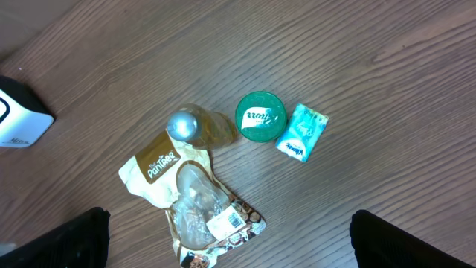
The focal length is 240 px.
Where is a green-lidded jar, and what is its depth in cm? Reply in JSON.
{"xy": [260, 114], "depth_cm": 29.9}
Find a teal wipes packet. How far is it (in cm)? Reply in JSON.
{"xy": [308, 122], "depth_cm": 34.9}
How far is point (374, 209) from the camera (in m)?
0.357
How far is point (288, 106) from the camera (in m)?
0.380
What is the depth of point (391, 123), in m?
0.353
